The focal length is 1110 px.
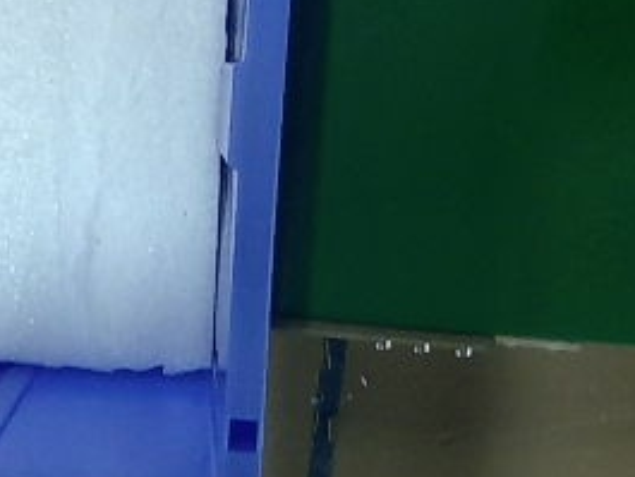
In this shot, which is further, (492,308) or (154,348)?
(154,348)

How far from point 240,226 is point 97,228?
4.68 inches

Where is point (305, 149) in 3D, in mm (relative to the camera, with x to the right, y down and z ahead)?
(-4, -31, 388)

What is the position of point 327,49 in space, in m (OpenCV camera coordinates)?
(0.003, -0.064, 0.383)

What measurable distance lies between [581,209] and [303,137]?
9.9 cm

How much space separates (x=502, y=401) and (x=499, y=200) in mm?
119

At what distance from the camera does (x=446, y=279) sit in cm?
39.7

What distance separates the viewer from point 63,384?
41.5 cm

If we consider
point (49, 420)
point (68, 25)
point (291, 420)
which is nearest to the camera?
point (49, 420)

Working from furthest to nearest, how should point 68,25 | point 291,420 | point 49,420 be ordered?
point 291,420
point 68,25
point 49,420

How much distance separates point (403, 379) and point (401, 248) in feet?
0.326

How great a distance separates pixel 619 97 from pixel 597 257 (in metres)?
0.055

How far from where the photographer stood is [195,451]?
0.364 metres

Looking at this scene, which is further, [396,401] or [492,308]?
[396,401]

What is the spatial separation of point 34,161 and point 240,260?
0.429ft

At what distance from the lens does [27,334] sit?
422mm

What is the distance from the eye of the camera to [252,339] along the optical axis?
0.325 m

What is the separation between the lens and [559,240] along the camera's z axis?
1.314 feet

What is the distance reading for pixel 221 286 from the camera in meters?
0.368

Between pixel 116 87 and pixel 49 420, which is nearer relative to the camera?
pixel 49 420

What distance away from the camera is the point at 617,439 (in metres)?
0.490

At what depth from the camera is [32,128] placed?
41.1 centimetres

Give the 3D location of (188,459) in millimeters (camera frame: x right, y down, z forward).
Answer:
(-42, 71, 356)
